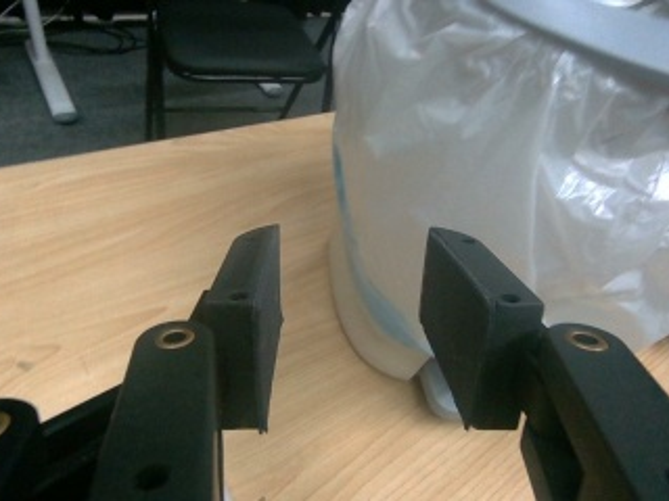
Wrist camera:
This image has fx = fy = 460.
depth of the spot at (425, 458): 296 mm
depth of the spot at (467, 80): 175 mm
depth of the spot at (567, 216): 178 mm
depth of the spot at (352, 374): 325 mm
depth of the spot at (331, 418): 298 mm
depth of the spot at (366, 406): 311 mm
